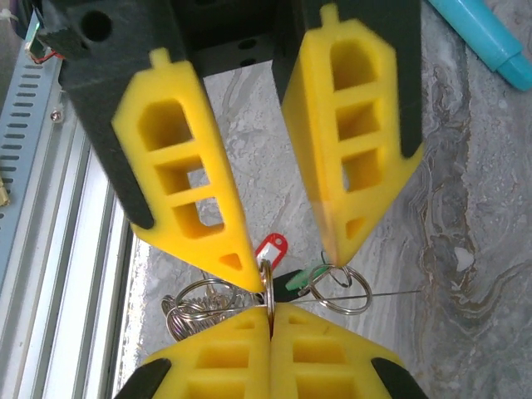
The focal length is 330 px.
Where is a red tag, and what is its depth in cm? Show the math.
Pixel: (272, 249)
Edges: (261, 242), (282, 257)
Span in pixels = sqrt((282 - 261)**2 + (257 - 242)**2) = 26 px
Actual span ~ 2.2 cm
Depth = focal length * actual span / span in pixels = 330 * 2.2 / 26 = 27.9 cm
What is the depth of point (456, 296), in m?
0.28
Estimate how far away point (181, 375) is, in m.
0.06
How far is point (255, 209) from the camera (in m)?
0.29
